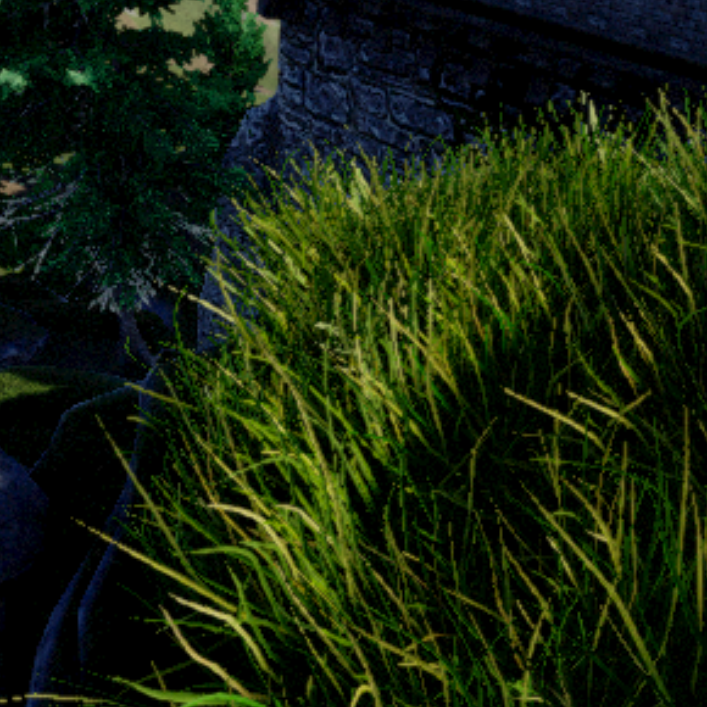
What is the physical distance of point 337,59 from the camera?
12852mm

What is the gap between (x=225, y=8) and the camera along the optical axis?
24.2 m

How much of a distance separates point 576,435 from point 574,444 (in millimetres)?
45

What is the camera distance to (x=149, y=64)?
13.3 metres

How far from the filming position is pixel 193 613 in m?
2.52

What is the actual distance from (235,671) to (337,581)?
58 cm

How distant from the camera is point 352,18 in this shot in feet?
40.1

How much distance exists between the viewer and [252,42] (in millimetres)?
24817

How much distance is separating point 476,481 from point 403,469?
46 centimetres

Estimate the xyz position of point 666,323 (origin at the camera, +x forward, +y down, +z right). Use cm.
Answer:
(213, -9, 90)

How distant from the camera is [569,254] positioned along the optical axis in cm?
298

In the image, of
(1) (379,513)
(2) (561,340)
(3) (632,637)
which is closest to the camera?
(3) (632,637)

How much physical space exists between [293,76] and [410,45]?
2896 millimetres

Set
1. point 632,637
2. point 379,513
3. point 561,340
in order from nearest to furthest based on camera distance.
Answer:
1. point 632,637
2. point 379,513
3. point 561,340

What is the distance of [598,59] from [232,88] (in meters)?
20.3

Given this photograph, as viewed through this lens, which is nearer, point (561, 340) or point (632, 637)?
point (632, 637)

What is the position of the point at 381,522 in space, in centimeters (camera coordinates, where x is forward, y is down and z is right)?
(231, 46, 10)

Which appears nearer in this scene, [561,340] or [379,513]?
[379,513]

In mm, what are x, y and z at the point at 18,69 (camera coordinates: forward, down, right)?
(10201, -3664, -4196)

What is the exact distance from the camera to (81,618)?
9.84 feet

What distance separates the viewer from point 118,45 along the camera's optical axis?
12.8 meters

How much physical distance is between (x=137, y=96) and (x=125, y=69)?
0.92m
